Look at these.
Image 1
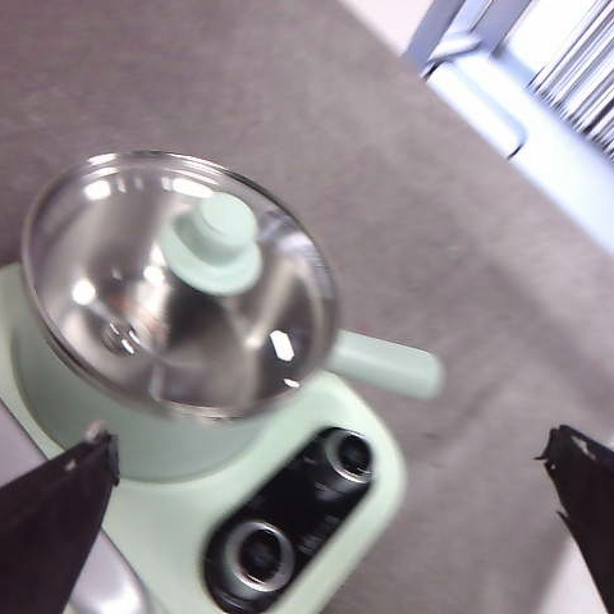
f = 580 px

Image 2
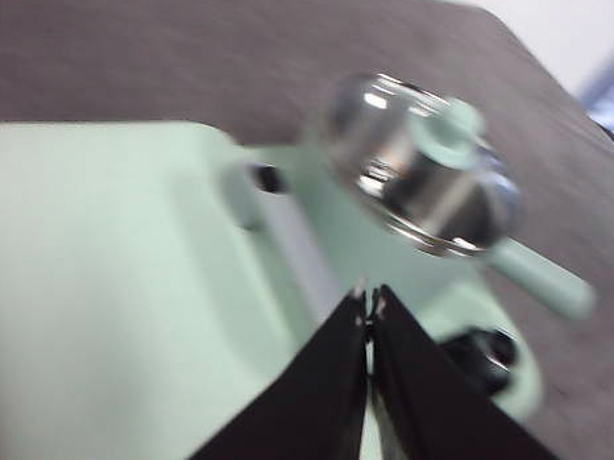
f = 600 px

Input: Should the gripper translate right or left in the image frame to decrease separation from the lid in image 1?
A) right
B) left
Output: B)
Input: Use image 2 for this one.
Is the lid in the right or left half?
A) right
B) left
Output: A)
